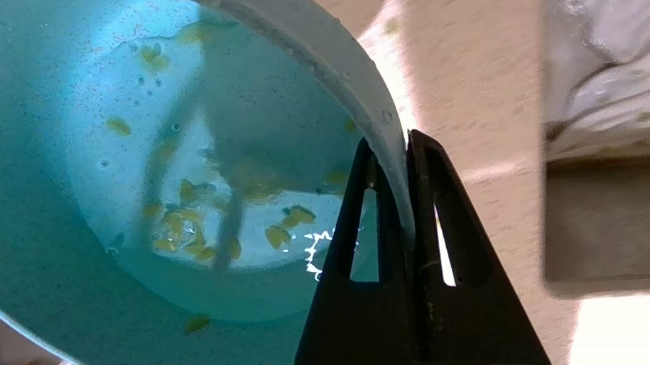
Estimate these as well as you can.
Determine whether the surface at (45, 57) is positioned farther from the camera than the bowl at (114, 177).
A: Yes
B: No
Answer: B
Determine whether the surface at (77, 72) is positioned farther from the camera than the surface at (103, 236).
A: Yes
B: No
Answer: B
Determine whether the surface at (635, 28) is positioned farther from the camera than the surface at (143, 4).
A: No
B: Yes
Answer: B
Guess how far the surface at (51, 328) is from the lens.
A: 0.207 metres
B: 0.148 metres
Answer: B
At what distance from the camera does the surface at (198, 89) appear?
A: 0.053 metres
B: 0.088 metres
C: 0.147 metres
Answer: C
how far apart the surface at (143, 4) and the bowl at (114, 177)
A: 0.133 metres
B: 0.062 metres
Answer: B
